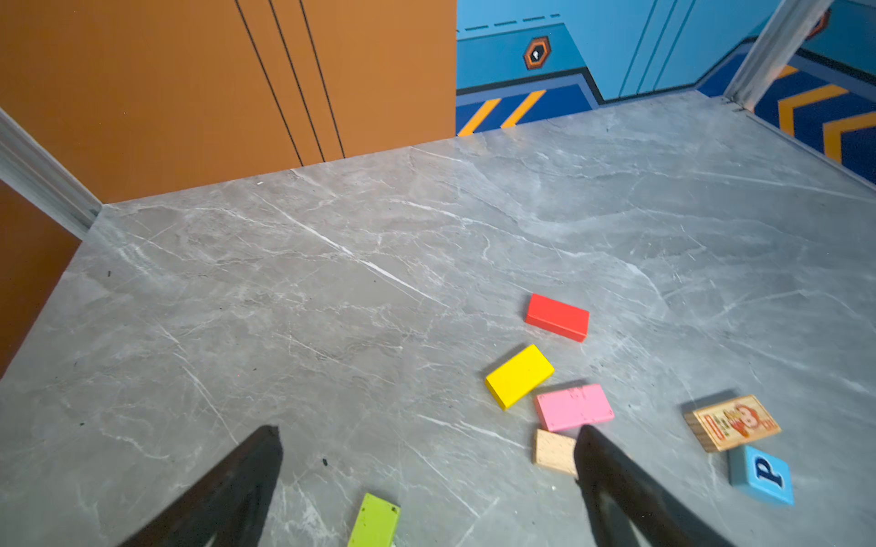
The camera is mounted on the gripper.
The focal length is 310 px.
Give the up/down error between the gripper's forward axis and the plain tan block at pixel (x=554, y=450), measured in the wrist camera view. Use mm. Roughly is fine. down by 155
Which direction, left or right, aligns the end effector with the plain tan block at pixel (x=554, y=450)? right
How much reach is still needed along the approach axis to get level with the plain tan block at pixel (x=554, y=450)? Use mm. Roughly is fine. Digits only. 103
